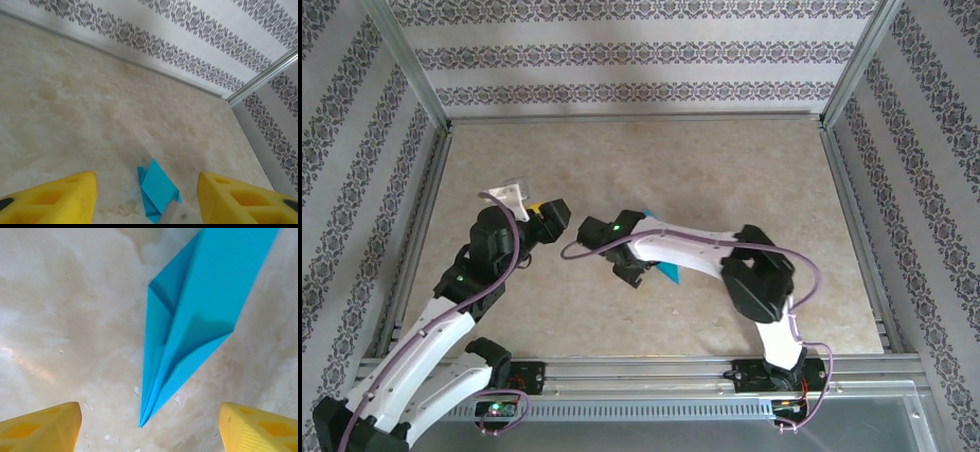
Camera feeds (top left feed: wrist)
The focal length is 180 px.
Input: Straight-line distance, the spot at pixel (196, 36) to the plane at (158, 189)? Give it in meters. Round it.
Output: ~0.50 m
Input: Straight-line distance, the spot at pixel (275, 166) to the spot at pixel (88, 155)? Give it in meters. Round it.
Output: ~0.73 m
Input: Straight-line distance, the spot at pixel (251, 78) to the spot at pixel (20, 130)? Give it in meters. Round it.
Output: ~0.90 m
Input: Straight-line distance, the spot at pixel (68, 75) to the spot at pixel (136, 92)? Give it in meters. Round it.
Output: ~0.19 m
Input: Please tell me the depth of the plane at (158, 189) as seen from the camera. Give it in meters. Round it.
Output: ~0.38 m
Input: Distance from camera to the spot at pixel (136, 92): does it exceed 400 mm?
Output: yes
